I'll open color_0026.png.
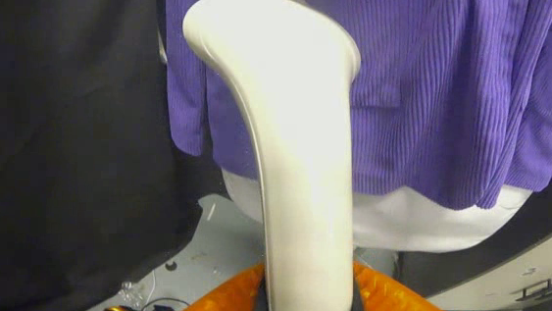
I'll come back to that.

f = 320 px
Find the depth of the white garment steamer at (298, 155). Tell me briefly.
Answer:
Its depth is about 0.108 metres.
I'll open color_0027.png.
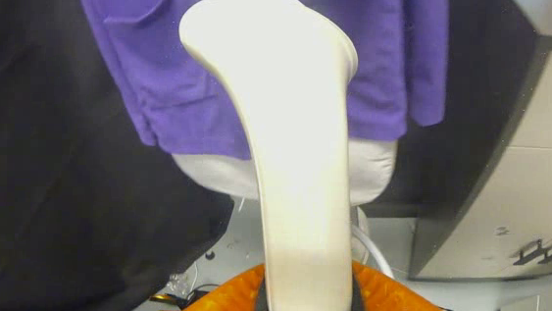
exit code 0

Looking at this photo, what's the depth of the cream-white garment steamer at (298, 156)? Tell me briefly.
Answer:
I'd estimate 0.111 metres.
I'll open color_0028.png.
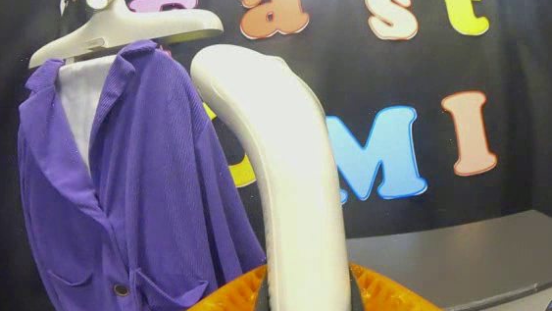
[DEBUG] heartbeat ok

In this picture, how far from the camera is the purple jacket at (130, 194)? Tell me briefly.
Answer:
Around 0.391 metres.
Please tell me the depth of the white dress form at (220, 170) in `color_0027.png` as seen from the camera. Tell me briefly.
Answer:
It's 0.436 metres away.
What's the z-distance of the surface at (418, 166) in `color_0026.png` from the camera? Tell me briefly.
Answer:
About 0.211 metres from the camera.
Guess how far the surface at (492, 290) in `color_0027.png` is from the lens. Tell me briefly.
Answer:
I'd say 0.823 metres.
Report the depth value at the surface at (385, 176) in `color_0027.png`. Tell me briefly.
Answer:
Somewhere near 0.374 metres.
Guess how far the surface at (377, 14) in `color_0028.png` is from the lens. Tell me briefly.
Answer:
Around 0.959 metres.
